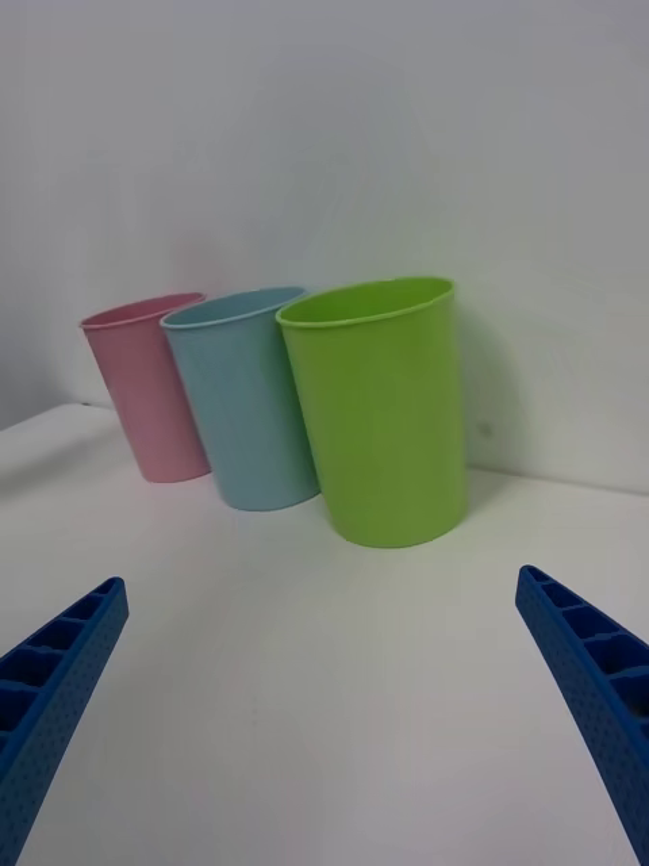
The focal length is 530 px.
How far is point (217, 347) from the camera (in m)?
0.520
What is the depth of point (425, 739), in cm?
33.2
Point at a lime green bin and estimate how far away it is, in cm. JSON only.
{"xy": [386, 414], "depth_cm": 44.6}
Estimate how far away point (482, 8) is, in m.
0.415
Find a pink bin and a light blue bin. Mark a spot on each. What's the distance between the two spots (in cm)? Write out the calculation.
Pink bin: at (148, 389), depth: about 65.4 cm
Light blue bin: at (245, 401), depth: about 54.6 cm
Offset across the image: about 13.7 cm
Depth offset = 65.4 - 54.6 = 10.8 cm
Total distance = sqrt(offset across the image^2 + depth offset^2) = sqrt(13.7^2 + 10.8^2) = 17.4 cm
